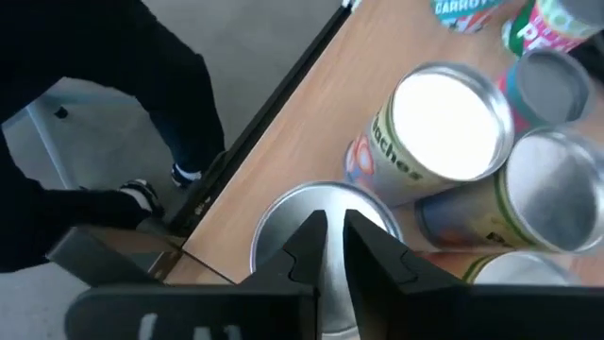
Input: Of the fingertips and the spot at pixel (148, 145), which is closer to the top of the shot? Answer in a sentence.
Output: The spot at pixel (148, 145) is nearer the top of the shot than the fingertips.
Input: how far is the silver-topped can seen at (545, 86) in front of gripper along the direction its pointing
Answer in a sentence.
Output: Along where the gripper points, the separation between its tips and the silver-topped can seen at (545, 86) is 14.6 centimeters.
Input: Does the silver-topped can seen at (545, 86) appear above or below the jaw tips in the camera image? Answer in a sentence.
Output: In the camera image, the silver-topped can seen at (545, 86) is above the jaw tips.
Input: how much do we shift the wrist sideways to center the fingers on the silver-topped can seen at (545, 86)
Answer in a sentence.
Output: Relative to the jaws, the side-to-side position of the silver-topped can seen at (545, 86) is 17.5 centimeters right.
